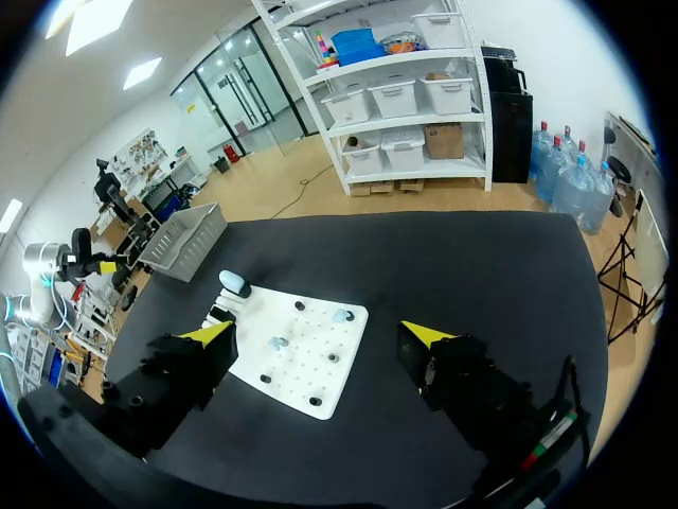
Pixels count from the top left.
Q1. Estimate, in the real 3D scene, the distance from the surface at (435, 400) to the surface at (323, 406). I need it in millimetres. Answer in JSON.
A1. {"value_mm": 208}

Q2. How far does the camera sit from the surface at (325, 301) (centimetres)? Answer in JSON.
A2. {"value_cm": 31.9}

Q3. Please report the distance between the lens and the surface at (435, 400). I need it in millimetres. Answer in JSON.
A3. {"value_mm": 60}

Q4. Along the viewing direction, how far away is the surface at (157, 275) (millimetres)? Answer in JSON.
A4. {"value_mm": 620}

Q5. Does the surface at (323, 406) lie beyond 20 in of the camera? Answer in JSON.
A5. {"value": false}

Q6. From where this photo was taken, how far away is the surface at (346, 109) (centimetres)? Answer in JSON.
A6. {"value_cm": 126.4}

